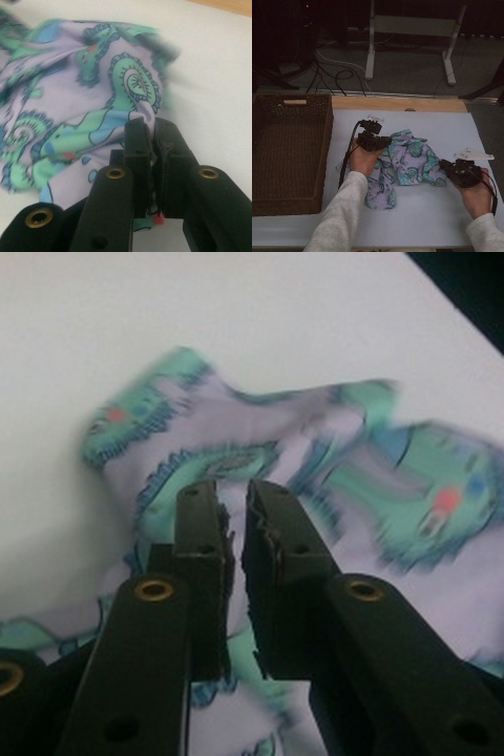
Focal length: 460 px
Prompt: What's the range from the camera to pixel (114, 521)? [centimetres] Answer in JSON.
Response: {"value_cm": 18.2}

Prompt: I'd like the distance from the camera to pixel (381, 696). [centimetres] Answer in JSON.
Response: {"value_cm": 5.2}

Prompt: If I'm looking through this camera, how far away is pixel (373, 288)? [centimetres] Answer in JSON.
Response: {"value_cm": 35.7}

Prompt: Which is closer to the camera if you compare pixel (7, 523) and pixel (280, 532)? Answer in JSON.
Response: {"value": "pixel (280, 532)"}

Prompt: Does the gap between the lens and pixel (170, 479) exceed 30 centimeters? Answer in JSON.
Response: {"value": false}

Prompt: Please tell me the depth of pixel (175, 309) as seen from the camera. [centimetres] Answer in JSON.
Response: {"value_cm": 25.7}

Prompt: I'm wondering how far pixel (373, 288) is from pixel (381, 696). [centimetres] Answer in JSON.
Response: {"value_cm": 36.4}

